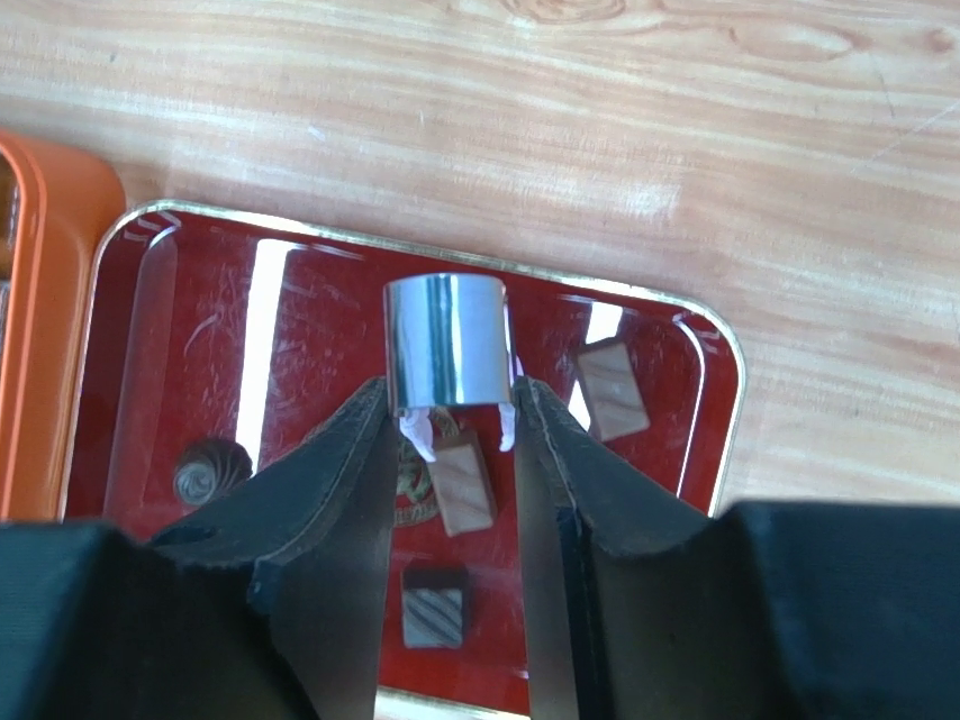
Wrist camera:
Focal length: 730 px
### how far to the glossy red tray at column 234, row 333 from the fingertips
In meters, please.
0.16 metres.

